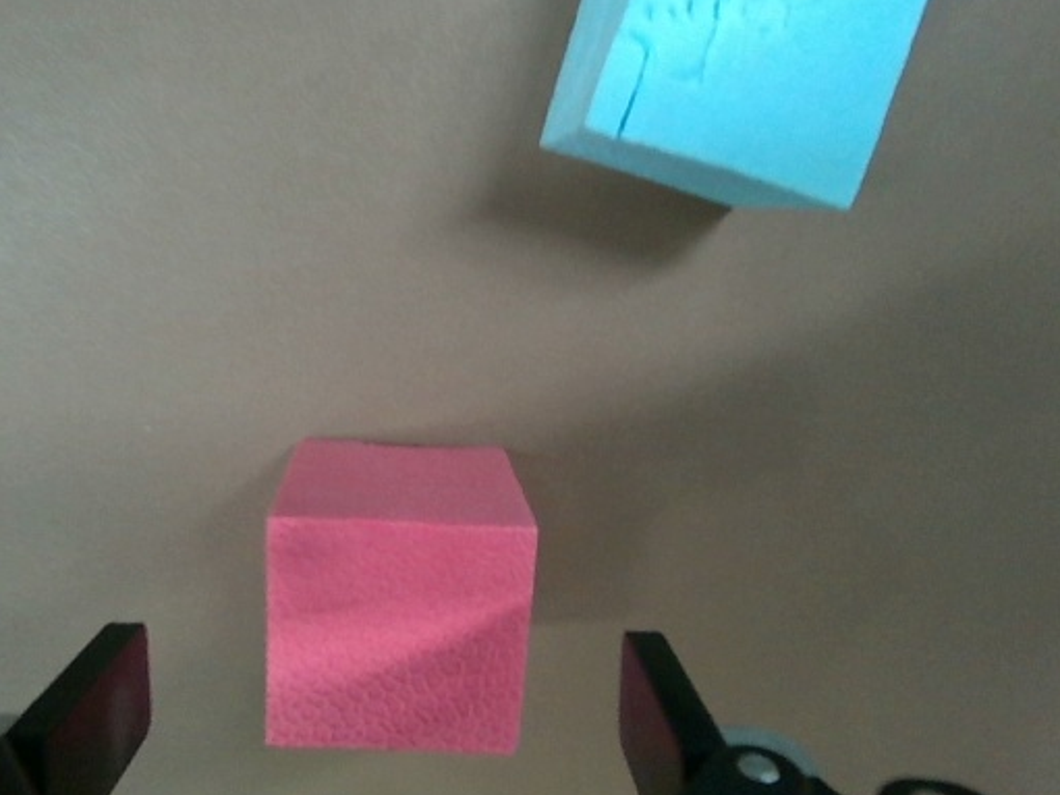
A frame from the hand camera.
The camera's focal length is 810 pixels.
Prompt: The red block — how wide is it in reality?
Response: 6.0 centimeters

